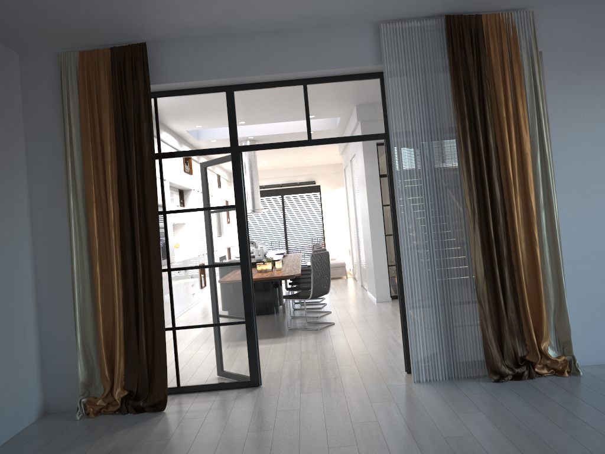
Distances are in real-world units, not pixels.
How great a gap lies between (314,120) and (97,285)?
7.64 ft

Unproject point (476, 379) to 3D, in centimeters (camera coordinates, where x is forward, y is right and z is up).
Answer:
(431, 143, -137)

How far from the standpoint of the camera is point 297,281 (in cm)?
911

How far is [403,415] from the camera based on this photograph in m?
3.66

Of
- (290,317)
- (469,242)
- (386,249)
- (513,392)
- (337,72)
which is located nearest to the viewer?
(513,392)

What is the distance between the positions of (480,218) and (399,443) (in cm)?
197

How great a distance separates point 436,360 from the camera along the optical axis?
14.4 ft

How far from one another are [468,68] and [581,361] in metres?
2.65

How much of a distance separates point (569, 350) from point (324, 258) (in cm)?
349

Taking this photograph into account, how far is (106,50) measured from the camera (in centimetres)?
446

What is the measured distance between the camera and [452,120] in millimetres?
4434

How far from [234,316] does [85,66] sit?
8.23 feet

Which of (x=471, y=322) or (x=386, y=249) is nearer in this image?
(x=471, y=322)

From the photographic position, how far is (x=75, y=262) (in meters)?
4.35

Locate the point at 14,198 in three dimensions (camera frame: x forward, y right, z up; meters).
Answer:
(4.25, -2.34, 0.12)

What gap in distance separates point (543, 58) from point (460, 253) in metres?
1.82

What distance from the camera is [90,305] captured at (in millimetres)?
4374

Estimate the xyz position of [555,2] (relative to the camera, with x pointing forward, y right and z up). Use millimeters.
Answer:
(4425, 2139, 1779)

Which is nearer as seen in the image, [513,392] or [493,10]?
[513,392]

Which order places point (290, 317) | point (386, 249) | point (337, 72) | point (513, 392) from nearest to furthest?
point (513, 392), point (337, 72), point (290, 317), point (386, 249)

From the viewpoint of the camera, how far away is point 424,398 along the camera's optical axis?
3.98 metres

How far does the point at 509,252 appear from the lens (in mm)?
4359

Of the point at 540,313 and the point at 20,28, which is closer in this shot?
the point at 20,28
